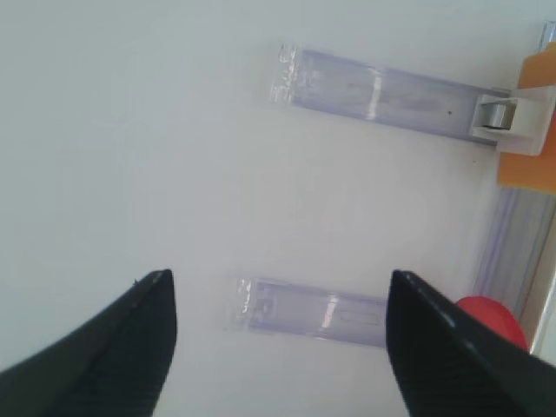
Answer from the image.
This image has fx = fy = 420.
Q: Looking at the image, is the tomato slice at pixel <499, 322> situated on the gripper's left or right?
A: Right
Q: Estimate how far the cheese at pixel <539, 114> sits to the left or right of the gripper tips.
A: 0.143 m right
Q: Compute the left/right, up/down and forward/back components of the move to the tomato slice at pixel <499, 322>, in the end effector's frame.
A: 0.123 m right, then 0.085 m down, then 0.091 m forward
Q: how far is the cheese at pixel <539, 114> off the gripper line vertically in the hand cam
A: 0.023 m up
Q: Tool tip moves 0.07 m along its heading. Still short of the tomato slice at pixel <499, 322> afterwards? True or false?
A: True
